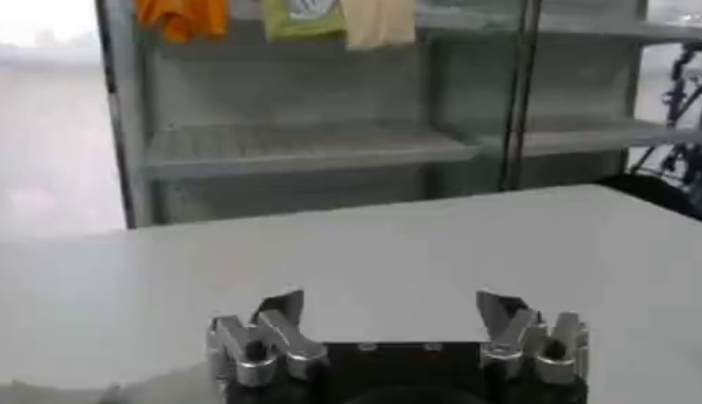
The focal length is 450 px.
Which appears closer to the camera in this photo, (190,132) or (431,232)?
(431,232)

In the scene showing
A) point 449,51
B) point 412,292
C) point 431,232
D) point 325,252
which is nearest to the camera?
point 412,292

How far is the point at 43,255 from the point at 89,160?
123.8 cm

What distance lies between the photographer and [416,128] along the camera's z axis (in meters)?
1.516

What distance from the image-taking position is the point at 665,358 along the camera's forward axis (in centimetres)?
34.6

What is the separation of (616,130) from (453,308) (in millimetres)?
1532

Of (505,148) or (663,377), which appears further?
(505,148)

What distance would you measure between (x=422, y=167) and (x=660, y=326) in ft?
4.220

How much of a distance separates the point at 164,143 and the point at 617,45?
1.764 meters

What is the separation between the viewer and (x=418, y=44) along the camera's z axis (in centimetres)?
153.9

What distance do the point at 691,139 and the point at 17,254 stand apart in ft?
6.780

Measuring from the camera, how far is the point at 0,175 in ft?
4.971

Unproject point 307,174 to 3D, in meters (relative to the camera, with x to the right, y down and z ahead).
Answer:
(-0.147, -0.094, 1.540)

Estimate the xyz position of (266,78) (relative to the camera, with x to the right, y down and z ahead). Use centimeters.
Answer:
(-26.9, -39.2, 143.2)

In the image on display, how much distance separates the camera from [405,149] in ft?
4.054

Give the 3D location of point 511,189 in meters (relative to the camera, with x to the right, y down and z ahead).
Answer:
(0.449, -0.035, 1.252)

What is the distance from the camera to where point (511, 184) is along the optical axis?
125.0 cm

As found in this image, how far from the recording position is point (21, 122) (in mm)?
1482

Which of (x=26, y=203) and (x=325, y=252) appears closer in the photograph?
(x=325, y=252)

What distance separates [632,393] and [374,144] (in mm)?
1027

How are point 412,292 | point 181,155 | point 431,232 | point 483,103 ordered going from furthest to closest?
point 483,103
point 181,155
point 431,232
point 412,292

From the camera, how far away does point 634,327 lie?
0.385 meters

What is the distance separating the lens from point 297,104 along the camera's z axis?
4.884 feet
